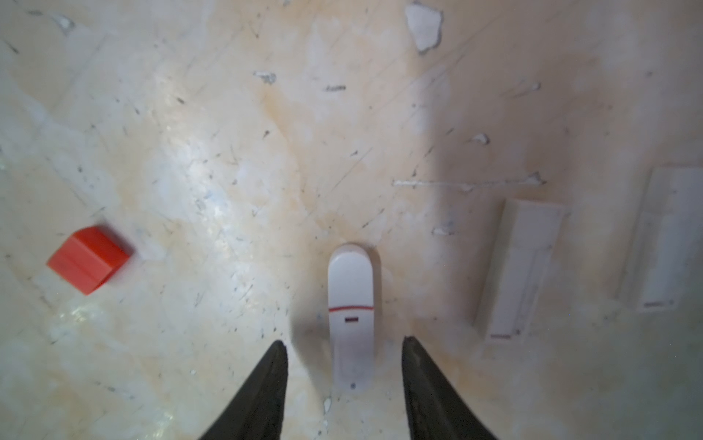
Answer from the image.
To shift the view from the white usb drive toward the loose red cap seen at column 89, row 259, should the camera pan left or right?
left

To shift the view from the loose red cap seen at column 89, row 259 toward the white usb drive, should the camera pan left or right?
right

